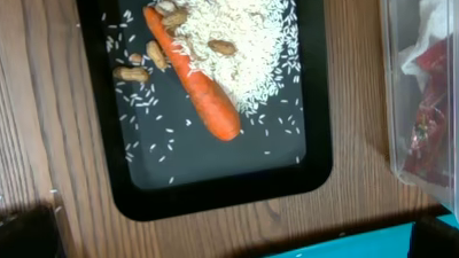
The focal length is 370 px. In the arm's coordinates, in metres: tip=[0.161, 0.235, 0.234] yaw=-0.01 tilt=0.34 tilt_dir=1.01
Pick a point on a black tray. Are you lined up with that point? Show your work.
Black tray: at (318, 28)
Spot straight below the gripper: (183, 93)
Gap right in the image ≈ 0.121 m
Gap up in the image ≈ 0.057 m
Image right, in the arm's axes = (cos(yaw), sin(yaw)) = (cos(-0.01), sin(-0.01)) = (1.000, -0.010)
Image up, in the arm's axes = (-sin(yaw), cos(yaw)) = (0.010, 1.000)
Move = gap right × image right + gap up × image up = 0.121 × (1.000, -0.010) + 0.057 × (0.010, 1.000) = (0.122, 0.056) m
Goal = tip + move = (0.161, 0.235) + (0.122, 0.056) = (0.283, 0.291) m
Length of the move = √(0.122² + 0.056²) = 0.134 m
Lined up (within 0.02 m)? 0.134 ≥ 0.02, so no
